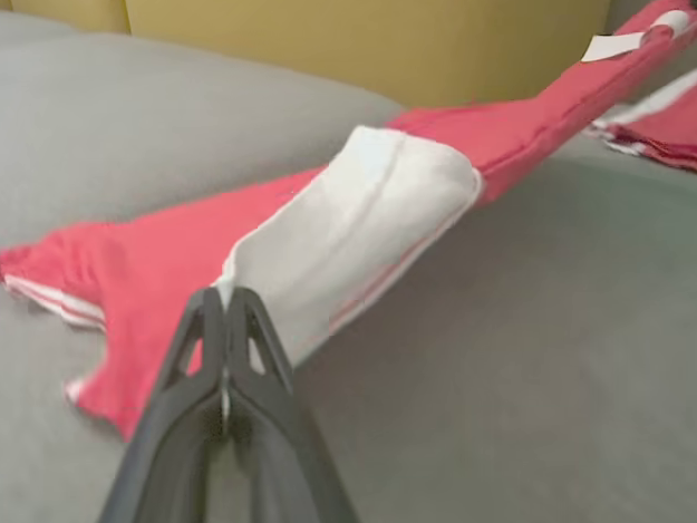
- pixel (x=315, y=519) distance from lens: 0.06 m
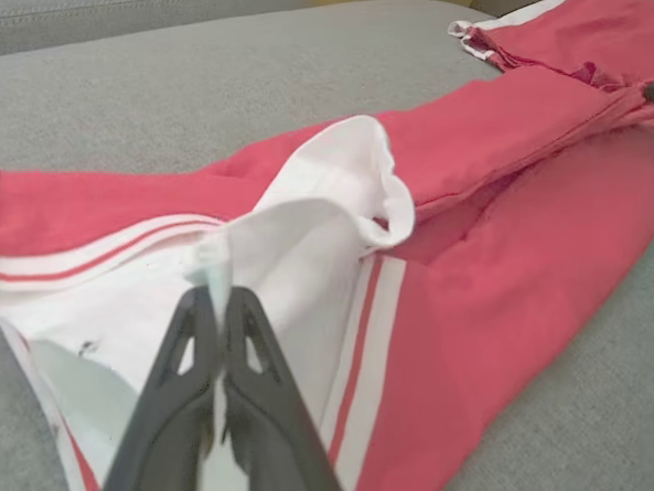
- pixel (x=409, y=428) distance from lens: 0.18 m
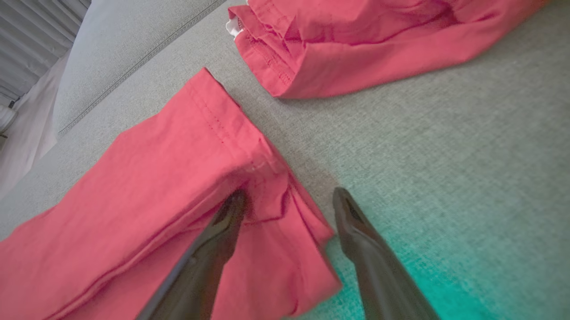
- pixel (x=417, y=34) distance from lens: 0.11 m
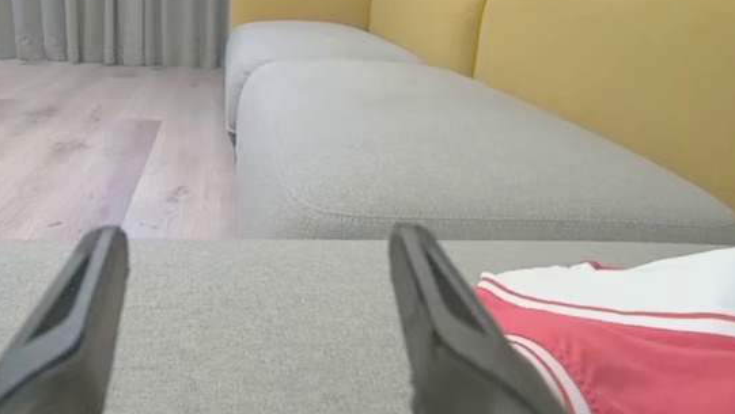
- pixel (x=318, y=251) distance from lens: 0.49 m
